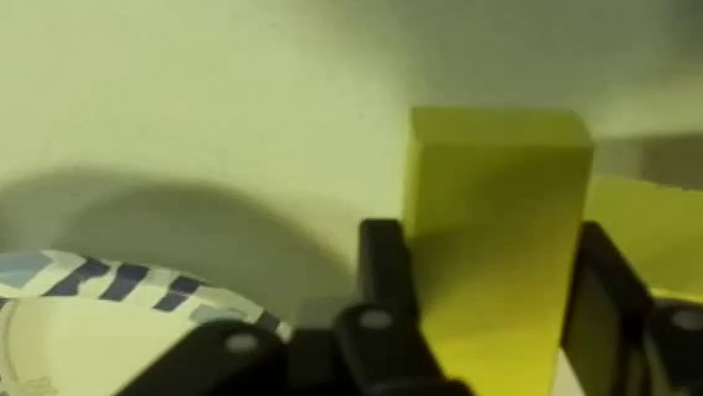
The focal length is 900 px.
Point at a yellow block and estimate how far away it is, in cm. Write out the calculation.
Pixel: (496, 159)
Edge pixels: (412, 258), (570, 271)
Span in pixels = √((570 - 412)² + (271 - 258)²) = 159 px
Physical span ≈ 2.8 cm
Depth = focal length × physical span / span in pixels = 900 × 2.8 / 159 = 15.8 cm
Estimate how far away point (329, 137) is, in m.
0.226
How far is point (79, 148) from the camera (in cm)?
23.9
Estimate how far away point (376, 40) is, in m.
0.208
